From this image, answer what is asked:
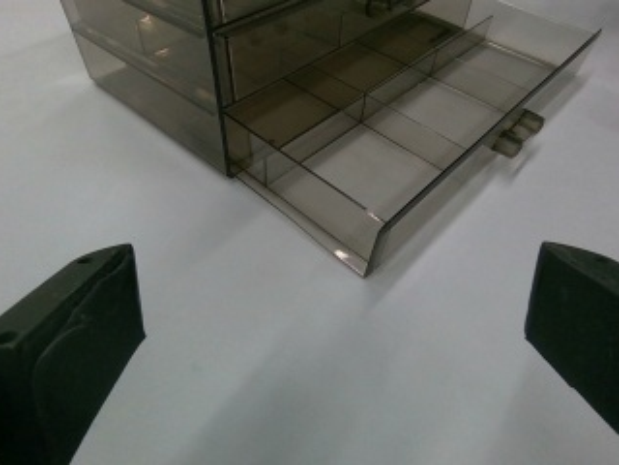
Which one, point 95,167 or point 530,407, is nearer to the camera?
point 530,407

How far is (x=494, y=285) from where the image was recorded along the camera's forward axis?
17.6cm

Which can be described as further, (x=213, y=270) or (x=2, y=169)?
(x=2, y=169)

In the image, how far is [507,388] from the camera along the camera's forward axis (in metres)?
0.15

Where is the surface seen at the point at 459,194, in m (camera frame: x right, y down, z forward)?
(0.073, -0.018, 0.209)

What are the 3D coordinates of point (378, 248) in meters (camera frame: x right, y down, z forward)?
(0.026, 0.006, 0.163)

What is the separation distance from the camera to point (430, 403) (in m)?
0.14

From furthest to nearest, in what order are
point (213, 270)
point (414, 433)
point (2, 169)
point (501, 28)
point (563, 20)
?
point (563, 20), point (501, 28), point (2, 169), point (213, 270), point (414, 433)

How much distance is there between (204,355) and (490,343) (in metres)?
0.11

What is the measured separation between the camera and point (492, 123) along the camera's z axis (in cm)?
24.7

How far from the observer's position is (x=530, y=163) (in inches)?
8.95

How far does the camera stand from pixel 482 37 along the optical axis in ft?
1.02

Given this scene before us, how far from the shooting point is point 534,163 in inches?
8.96

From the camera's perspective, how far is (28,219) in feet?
0.59

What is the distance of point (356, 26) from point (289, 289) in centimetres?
14.1

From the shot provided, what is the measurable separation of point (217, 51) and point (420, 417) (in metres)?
0.15

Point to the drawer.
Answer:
(403, 146)

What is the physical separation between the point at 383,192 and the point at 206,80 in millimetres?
97
